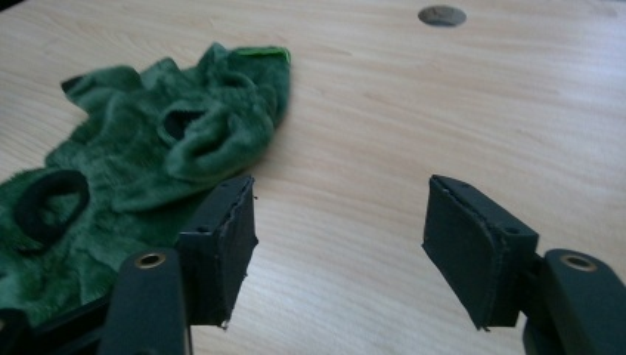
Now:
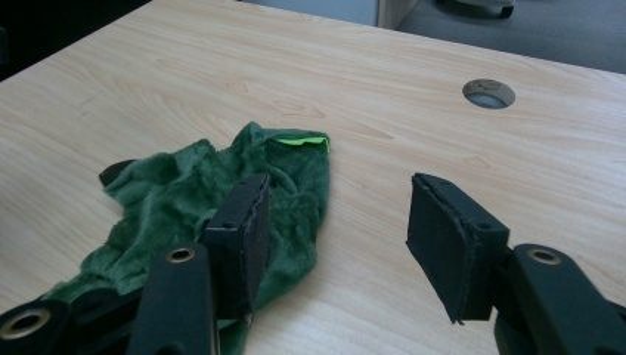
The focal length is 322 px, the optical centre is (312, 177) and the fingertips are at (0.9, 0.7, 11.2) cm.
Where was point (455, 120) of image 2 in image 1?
[410, 38]
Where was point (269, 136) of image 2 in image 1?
[231, 51]
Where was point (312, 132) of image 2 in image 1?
[273, 47]
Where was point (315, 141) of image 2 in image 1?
[275, 52]
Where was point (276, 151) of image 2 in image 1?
[238, 61]
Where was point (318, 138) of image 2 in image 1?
[278, 50]
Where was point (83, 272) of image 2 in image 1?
[46, 164]
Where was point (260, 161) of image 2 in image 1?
[223, 71]
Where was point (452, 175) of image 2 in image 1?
[405, 78]
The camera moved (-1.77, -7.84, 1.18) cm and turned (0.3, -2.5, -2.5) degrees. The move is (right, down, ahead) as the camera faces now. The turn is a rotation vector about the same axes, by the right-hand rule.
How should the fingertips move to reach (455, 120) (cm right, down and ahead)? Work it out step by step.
In image 1: (410, 38)
Lens distortion: small
Without the rotation = (410, 38) rotated by (-0.3, 2.5, 2.5) degrees = (431, 43)
Parallax in y = 43 - 120 = -77 px
Pixels from centre = 43 - 177 = -134 px
Depth = (focal length * move down - pixels from centre * move ahead) / parallax = (322 * (-7.84) - (-134) * 1.18) / (-77) = (-2524.48 - (-158.12)) / (-77) = -2366.36 / (-77) = 30.7 cm
Right of the camera = (x - centre x) * depth / focal length = (455 - 312) * 30.7 / 322 = 13.6 cm
Down from the camera = (y - centre y) * depth / focal length = (120 - 177) * 30.7 / 322 = -5.4 cm
Offset = (right, down, depth) - fingertips = (13.6, -5.4, 30.7) - (0.9, 0.7, 11.2) = (12.7, -6.1, 19.5) cm
Between the fingers? no
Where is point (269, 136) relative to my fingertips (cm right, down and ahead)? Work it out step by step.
In image 1: (231, 51)
Lens distortion: small
Without the rotation = (231, 51) rotated by (-0.3, 2.5, 2.5) degrees = (251, 51)
Parallax in y = 51 - 136 = -85 px
Pixels from centre = 51 - 177 = -126 px
Depth = (focal length * move down - pixels from centre * move ahead) / parallax = (322 * (-7.84) - (-126) * 1.18) / (-85) = (-2524.48 - (-148.68)) / (-85) = -2375.8 / (-85) = 28.0 cm
Right of the camera = (x - centre x) * depth / focal length = (269 - 312) * 28.0 / 322 = -3.7 cm
Down from the camera = (y - centre y) * depth / focal length = (136 - 177) * 28.0 / 322 = -3.6 cm
Offset = (right, down, depth) - fingertips = (-3.7, -3.6, 28.0) - (0.9, 0.7, 11.2) = (-4.6, -4.3, 16.8) cm
Between the fingers? no
